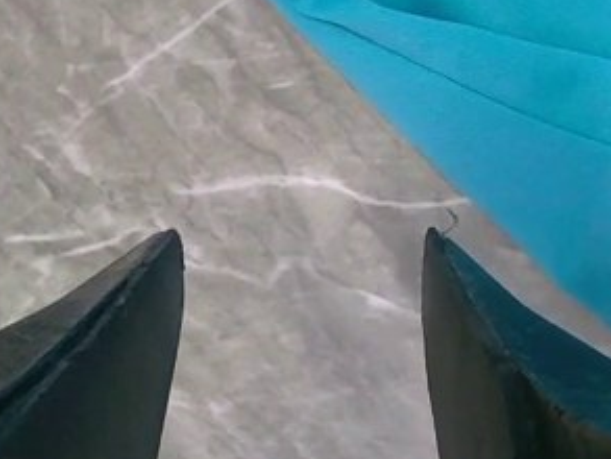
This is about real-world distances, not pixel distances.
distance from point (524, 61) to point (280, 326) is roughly 10 cm
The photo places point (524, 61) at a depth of 19 cm.
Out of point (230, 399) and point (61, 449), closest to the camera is point (61, 449).
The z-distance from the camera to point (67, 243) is 24 cm.
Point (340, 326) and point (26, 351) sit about 15 cm from each other.
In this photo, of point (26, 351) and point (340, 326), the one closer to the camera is point (26, 351).
